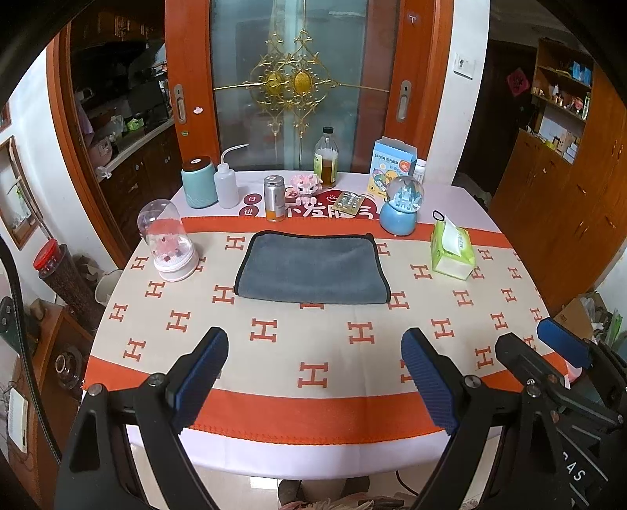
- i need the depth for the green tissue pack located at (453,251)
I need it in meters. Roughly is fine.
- 0.49 meters.
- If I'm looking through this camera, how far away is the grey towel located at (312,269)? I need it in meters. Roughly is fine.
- 0.50 meters.
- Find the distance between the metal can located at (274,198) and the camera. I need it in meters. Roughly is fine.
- 0.57 meters.
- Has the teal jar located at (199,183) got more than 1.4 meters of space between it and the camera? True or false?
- False.
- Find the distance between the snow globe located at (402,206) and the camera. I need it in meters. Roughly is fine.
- 0.56 meters.
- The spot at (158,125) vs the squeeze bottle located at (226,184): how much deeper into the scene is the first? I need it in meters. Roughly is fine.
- 0.85 meters.
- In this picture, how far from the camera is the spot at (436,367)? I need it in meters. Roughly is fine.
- 0.08 meters.
